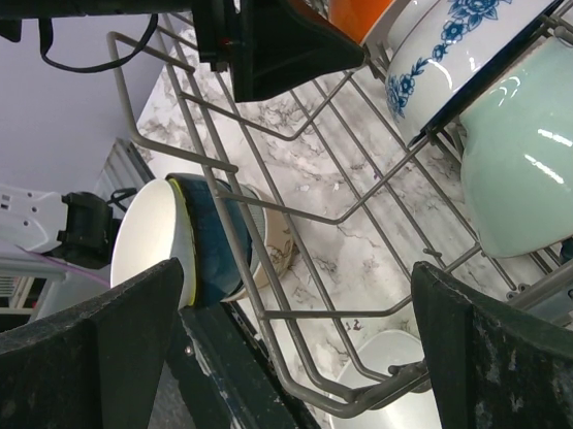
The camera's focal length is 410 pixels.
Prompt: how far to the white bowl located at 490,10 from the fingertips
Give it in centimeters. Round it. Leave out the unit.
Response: 15

